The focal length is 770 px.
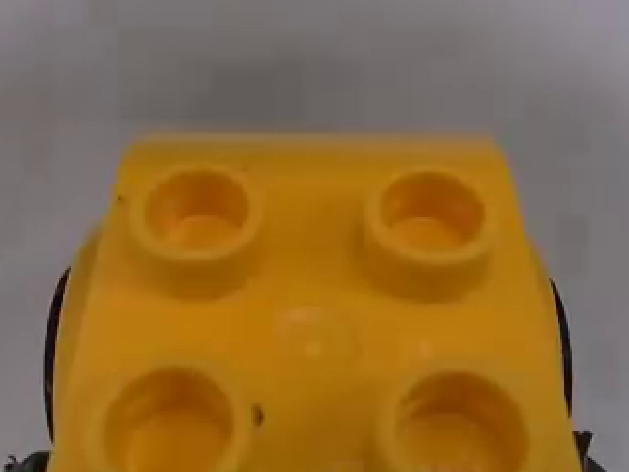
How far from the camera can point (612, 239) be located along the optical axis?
132 mm

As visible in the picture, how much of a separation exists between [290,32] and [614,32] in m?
0.071

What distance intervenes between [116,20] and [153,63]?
18mm

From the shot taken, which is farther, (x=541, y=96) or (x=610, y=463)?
(x=541, y=96)

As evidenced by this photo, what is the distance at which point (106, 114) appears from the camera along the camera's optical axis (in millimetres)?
147

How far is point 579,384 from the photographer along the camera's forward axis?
0.378ft

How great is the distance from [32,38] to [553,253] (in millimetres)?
114

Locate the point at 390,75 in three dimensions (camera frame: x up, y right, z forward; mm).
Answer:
(33, 16, 157)

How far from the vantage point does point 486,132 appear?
0.484ft

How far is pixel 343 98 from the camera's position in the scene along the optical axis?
152 mm

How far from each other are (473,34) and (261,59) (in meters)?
0.046

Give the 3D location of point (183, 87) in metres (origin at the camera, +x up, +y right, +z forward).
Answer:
(0.030, -0.026, 0.153)

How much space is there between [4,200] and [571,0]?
130 mm

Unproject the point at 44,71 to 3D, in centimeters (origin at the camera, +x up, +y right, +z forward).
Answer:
(3.4, -5.5, 15.4)

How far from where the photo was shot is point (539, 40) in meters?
0.166

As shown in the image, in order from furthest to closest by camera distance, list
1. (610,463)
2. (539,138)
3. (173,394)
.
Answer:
(539,138), (610,463), (173,394)

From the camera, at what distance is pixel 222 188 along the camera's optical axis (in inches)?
2.60

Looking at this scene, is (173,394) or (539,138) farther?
(539,138)

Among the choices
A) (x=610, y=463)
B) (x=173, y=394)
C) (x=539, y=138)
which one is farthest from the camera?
(x=539, y=138)

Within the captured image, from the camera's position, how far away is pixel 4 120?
0.476 ft

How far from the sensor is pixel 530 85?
0.512 ft

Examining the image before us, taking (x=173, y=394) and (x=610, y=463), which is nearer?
(x=173, y=394)
